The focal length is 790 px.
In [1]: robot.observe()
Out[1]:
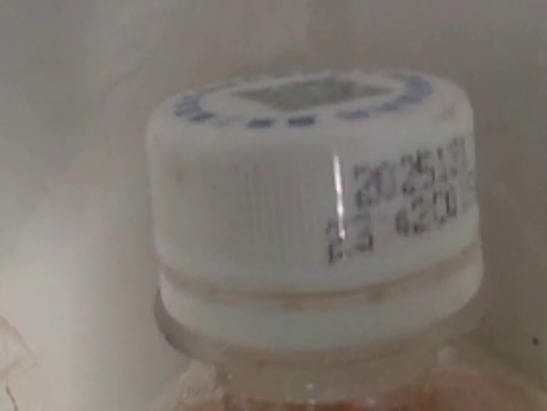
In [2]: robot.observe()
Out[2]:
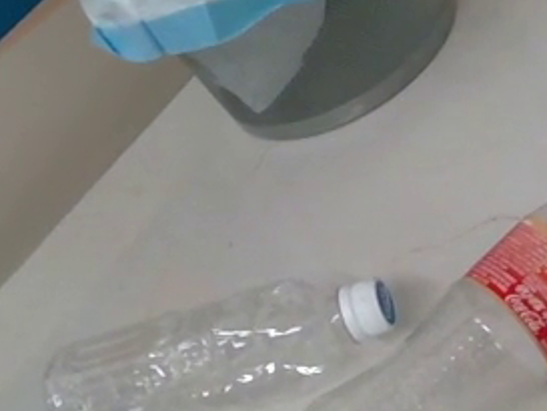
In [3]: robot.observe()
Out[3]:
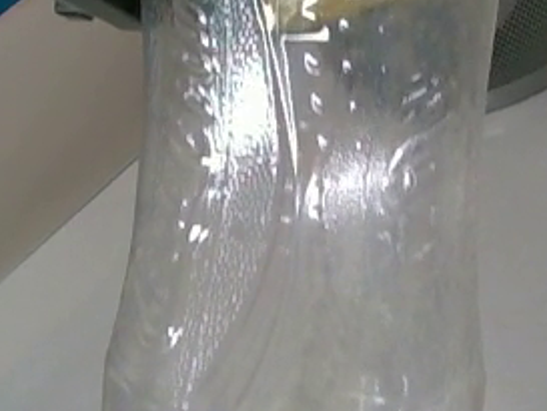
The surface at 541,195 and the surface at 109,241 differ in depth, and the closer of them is the surface at 541,195.
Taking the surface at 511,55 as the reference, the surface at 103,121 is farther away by 8.8 inches.
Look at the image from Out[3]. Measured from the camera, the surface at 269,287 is 6.1 inches away.
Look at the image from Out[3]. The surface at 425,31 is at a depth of 5.9 inches.
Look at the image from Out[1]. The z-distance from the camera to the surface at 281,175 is 2.9 inches.
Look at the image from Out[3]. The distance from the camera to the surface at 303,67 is 5.9 inches.
